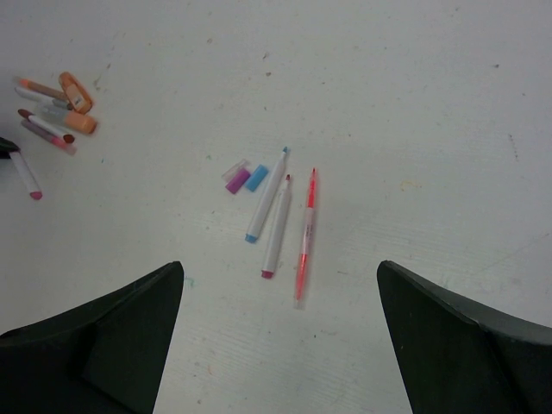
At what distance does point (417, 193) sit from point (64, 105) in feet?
1.611

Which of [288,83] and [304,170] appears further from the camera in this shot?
[288,83]

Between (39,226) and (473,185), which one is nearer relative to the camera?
(473,185)

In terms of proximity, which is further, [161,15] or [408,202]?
[161,15]

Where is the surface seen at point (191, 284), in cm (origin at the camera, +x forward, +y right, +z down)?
(37.4, -10.0, 7.9)

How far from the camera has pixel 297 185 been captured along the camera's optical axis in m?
0.369

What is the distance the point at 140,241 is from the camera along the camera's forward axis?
405 mm

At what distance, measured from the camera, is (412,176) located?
13.34 inches

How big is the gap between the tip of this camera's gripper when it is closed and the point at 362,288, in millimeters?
200

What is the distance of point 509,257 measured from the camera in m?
0.299

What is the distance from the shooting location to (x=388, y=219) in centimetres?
33.5

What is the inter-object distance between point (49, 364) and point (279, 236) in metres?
0.295

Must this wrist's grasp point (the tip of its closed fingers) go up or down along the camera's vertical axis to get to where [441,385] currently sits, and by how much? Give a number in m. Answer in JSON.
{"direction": "down", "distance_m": 0.029}

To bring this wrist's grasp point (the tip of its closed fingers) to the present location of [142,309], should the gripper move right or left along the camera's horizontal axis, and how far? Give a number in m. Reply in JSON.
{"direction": "left", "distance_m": 0.042}

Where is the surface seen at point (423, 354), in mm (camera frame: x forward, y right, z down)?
(102, 42, 43)

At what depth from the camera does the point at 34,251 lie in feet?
1.461

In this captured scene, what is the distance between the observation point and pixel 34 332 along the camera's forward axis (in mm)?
74

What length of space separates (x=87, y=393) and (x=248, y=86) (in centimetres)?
39.4

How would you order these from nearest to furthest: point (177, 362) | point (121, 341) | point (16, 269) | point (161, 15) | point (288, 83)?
point (121, 341), point (177, 362), point (288, 83), point (16, 269), point (161, 15)

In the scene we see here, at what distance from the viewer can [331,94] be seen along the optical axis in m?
0.385

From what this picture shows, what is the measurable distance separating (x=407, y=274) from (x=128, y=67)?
0.504 meters

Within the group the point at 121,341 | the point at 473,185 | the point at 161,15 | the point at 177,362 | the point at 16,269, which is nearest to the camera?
the point at 121,341

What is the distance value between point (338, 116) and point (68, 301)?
0.392 metres

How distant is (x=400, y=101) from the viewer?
1.186 feet

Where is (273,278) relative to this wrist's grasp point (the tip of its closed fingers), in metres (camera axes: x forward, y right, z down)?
(0.201, -0.008, 0.050)

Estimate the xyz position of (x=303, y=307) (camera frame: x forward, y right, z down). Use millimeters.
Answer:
(336, 20, 94)
